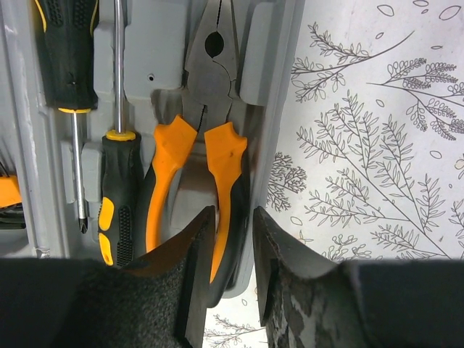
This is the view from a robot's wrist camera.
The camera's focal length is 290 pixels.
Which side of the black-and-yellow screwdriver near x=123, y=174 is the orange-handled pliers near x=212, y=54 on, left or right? right
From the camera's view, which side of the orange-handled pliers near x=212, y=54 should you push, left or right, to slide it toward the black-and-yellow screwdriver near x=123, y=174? right
